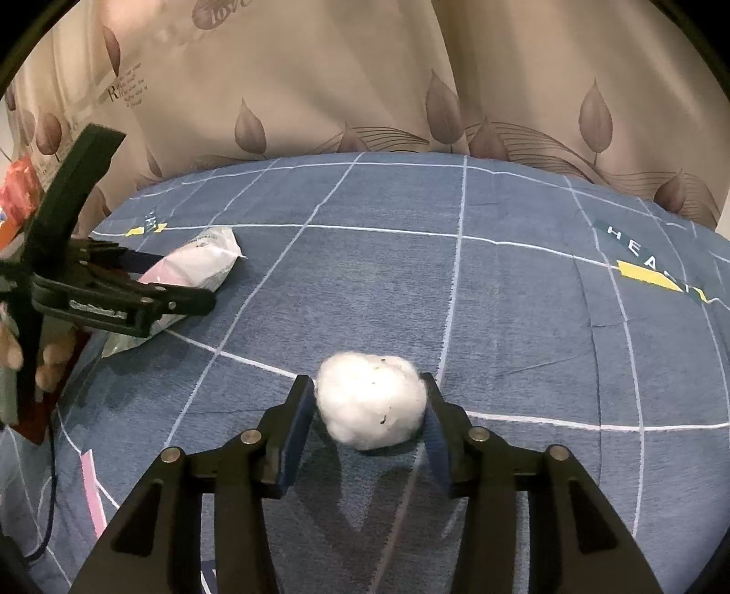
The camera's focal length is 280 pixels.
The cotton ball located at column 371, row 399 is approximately 3.9cm in width.
